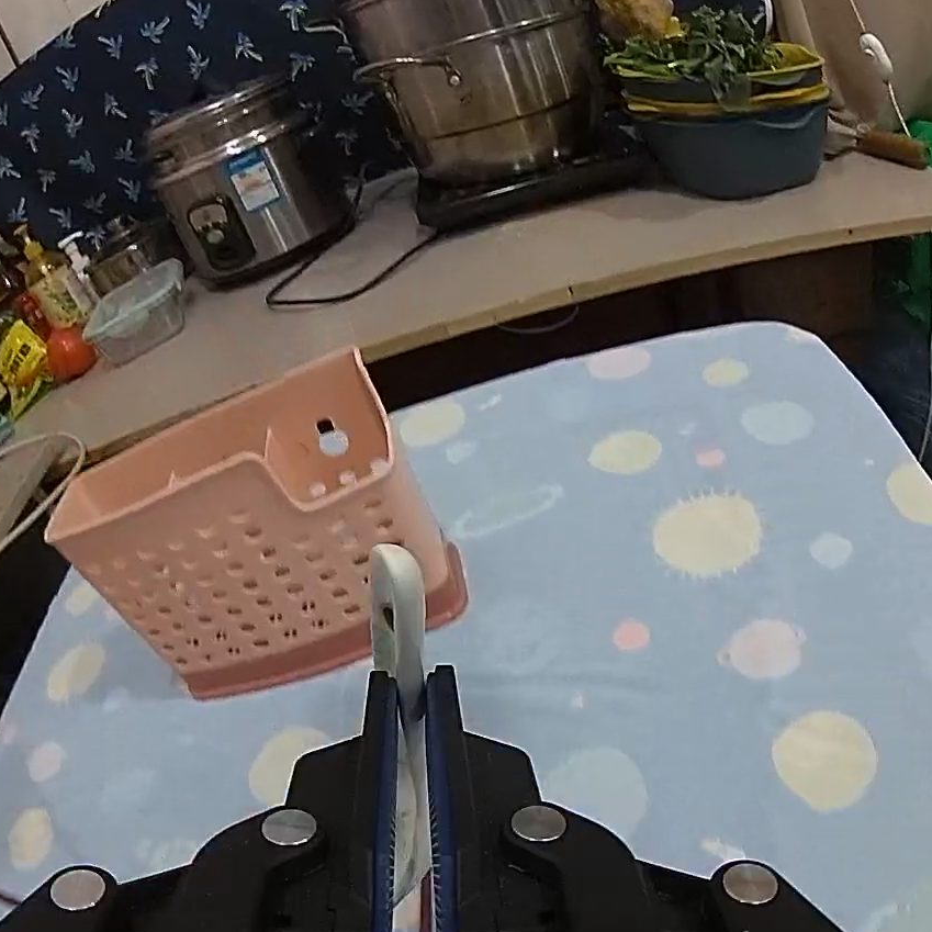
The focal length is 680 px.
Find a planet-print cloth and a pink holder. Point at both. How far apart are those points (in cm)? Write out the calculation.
Planet-print cloth: pixel (733, 627), depth ≈ 30.3 cm
Pink holder: pixel (227, 537), depth ≈ 32.3 cm
Difference in the image plane ≈ 25.0 cm
Depth difference = 32.3 − 30.3 = 2.0 cm
Total distance = √(difference in the image plane² + depth difference²) = √(25.0² + 2.0²) = 25.1 cm
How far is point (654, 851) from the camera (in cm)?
24.2
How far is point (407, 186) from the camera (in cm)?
99.5
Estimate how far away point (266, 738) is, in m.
0.366
